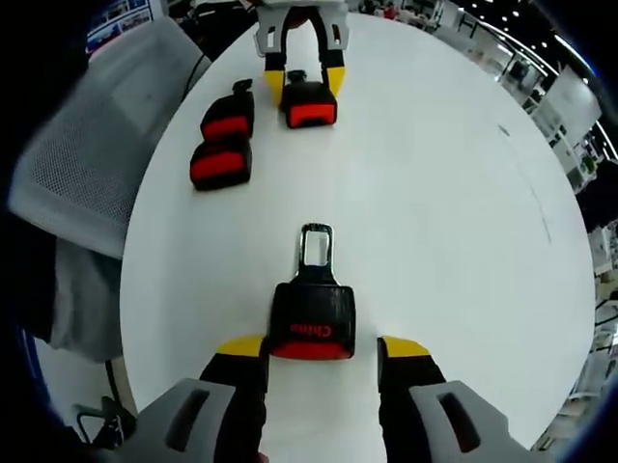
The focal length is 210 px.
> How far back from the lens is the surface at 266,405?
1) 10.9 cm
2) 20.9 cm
1
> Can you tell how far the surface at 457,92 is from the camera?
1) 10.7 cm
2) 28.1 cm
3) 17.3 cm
2
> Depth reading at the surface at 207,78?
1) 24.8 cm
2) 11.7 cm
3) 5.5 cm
1
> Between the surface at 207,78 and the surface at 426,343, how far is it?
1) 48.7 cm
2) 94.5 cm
1
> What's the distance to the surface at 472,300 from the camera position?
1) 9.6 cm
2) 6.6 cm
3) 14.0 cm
3
